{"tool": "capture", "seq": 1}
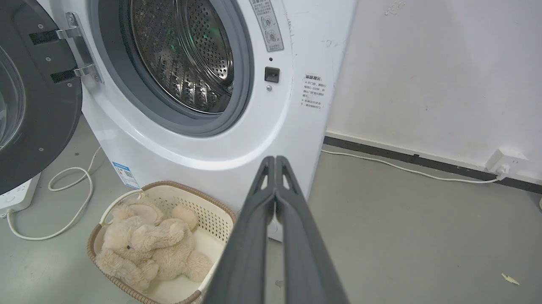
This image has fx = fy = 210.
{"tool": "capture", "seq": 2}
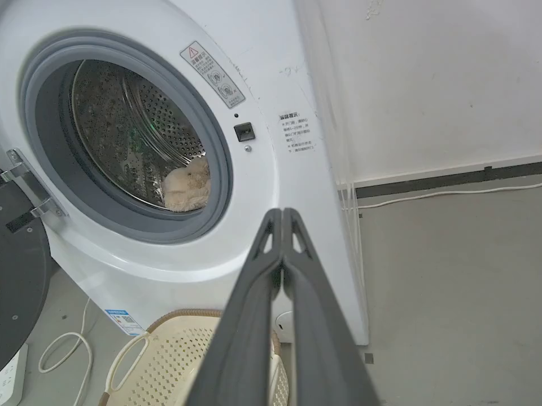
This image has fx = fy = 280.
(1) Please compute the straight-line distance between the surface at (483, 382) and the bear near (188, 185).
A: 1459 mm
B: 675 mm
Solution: B
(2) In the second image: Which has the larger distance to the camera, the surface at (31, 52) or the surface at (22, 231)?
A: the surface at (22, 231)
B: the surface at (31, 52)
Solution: A
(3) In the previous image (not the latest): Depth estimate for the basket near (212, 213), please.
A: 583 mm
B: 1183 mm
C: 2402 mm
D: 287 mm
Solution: A
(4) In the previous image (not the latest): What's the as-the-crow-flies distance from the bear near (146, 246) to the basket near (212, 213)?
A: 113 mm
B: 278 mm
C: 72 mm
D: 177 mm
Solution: D
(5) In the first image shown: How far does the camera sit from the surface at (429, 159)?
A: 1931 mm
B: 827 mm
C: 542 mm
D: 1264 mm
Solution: B
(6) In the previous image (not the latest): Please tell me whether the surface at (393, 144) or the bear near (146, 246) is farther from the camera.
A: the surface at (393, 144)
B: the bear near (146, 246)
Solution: A
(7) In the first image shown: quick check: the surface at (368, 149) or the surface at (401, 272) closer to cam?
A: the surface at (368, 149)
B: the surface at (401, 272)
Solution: B
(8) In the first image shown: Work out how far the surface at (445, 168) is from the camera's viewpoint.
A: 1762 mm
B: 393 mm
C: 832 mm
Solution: C
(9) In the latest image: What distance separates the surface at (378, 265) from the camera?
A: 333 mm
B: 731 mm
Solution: B
